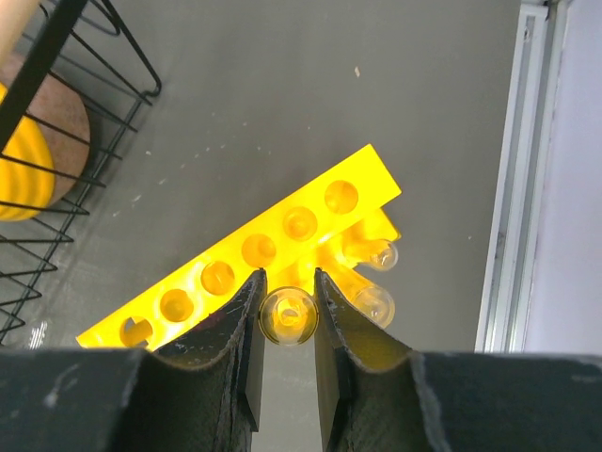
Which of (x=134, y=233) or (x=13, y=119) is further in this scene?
(x=134, y=233)

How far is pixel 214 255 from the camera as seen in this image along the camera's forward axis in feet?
0.79

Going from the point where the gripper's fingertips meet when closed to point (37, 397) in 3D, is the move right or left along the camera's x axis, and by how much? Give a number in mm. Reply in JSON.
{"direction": "left", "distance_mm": 19}

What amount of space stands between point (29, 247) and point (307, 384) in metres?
0.28

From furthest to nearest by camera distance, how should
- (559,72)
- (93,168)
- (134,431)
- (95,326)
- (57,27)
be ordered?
1. (559,72)
2. (93,168)
3. (95,326)
4. (57,27)
5. (134,431)

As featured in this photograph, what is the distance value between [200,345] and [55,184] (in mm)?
272

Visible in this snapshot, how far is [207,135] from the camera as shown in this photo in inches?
13.07

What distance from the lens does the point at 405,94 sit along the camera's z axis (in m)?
0.34

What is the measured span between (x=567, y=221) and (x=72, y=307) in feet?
1.50

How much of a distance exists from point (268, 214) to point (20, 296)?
25.3 centimetres

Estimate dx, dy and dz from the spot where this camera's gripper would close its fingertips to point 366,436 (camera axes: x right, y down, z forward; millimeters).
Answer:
(13, 10, -96)

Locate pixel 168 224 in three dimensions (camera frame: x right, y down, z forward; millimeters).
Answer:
(-118, -4, 330)

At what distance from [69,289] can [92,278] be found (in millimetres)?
23

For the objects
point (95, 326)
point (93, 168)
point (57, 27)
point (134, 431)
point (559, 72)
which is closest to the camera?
point (134, 431)

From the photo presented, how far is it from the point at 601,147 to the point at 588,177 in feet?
0.09

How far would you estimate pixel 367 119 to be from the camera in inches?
13.20

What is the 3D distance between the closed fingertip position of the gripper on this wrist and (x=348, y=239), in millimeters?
157

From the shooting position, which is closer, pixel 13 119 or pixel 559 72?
pixel 13 119

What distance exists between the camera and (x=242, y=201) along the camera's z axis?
1.087 feet

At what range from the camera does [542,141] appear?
364 millimetres

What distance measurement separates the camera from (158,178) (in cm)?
33.0

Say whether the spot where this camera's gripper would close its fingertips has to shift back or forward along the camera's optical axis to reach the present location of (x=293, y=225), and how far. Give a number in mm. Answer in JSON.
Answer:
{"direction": "forward", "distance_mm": 96}

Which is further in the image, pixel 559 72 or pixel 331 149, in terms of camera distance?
pixel 559 72

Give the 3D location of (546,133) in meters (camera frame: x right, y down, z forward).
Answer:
(0.247, -0.096, 0.366)

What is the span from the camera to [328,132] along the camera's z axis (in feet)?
1.10

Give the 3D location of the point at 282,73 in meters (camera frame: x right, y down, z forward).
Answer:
(-0.017, -0.141, 0.335)

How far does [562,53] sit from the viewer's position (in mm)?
370
